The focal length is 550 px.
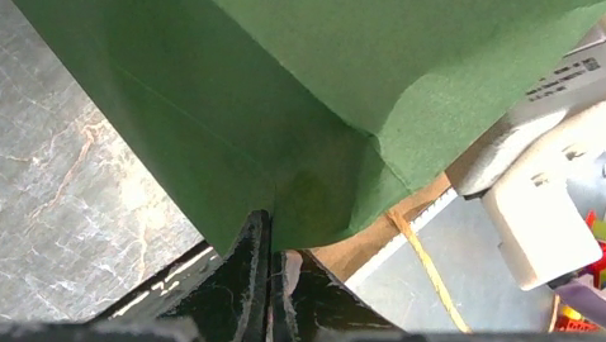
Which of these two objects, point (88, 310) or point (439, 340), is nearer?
point (439, 340)

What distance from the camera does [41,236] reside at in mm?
313

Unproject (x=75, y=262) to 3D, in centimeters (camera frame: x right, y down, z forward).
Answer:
(-14.0, 5.6, 33.0)

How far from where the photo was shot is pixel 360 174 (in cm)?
11.3

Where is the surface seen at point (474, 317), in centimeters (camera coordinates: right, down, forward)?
(20.4, 17.4, 67.0)

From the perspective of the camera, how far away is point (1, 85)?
0.923ft

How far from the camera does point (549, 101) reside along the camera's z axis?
0.148m

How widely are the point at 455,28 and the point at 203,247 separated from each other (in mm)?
312

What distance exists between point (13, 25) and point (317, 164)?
23.5cm

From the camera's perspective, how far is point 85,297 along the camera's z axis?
13.39 inches

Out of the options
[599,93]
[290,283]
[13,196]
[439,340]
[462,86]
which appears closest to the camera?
[439,340]

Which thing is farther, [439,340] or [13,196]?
[13,196]

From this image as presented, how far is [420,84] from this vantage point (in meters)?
0.109

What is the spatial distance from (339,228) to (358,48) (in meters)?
0.041

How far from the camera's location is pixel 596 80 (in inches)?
5.97

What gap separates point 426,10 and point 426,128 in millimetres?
24

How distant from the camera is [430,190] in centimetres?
54.9

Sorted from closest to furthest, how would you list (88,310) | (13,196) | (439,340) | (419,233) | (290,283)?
(439,340), (290,283), (13,196), (88,310), (419,233)

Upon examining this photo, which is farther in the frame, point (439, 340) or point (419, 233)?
point (419, 233)

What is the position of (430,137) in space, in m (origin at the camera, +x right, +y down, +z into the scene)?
(0.027, -0.007, 0.117)

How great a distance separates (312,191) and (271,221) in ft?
0.044

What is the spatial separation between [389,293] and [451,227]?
0.105 m

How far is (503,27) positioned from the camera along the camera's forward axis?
11.3cm
